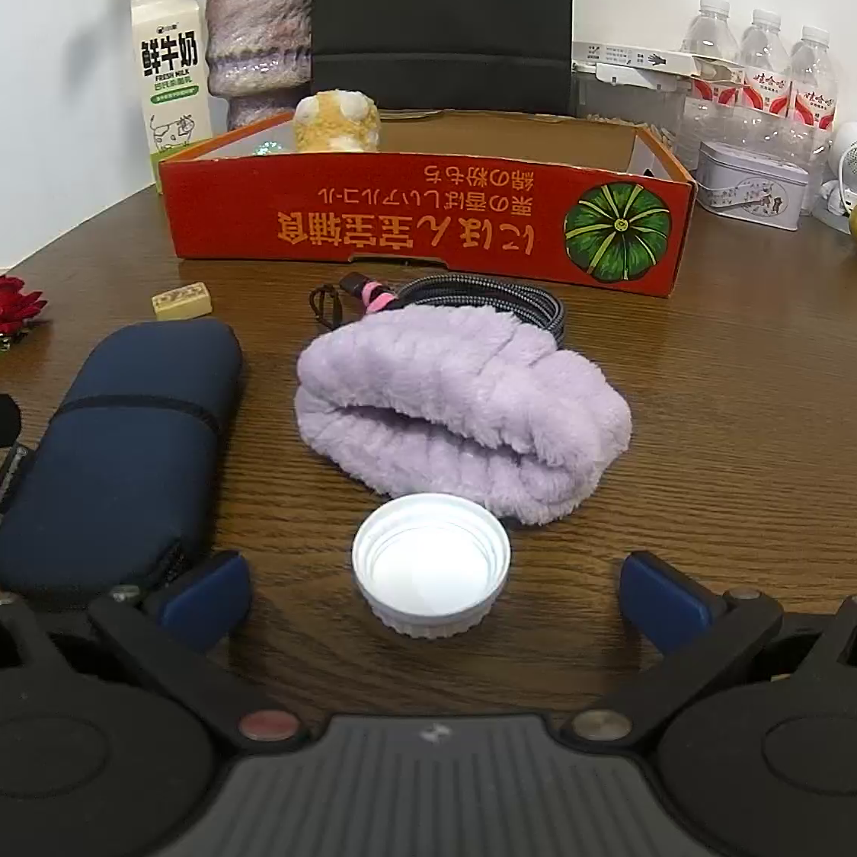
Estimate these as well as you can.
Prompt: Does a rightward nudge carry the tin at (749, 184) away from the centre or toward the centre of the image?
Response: Away from the centre

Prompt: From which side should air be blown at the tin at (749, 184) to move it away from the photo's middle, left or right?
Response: Left

